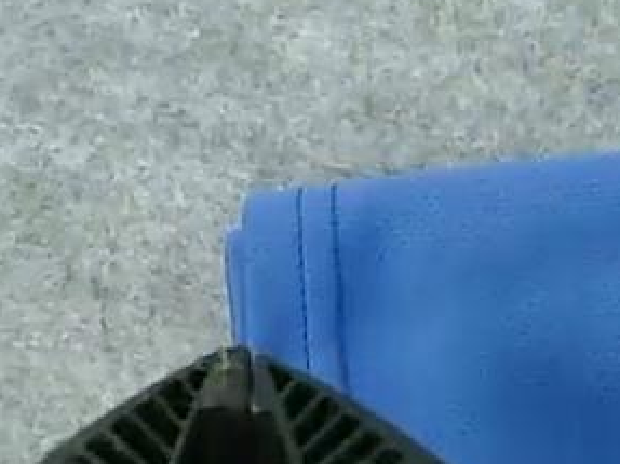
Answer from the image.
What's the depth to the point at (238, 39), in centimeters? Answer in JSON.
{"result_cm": 21.1}
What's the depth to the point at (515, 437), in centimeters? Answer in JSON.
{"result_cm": 16.1}
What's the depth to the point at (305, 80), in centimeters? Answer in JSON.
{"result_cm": 20.5}
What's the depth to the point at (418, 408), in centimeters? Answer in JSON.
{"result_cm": 16.4}
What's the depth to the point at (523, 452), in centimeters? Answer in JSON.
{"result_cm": 16.0}
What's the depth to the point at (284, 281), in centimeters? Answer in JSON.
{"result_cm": 17.3}
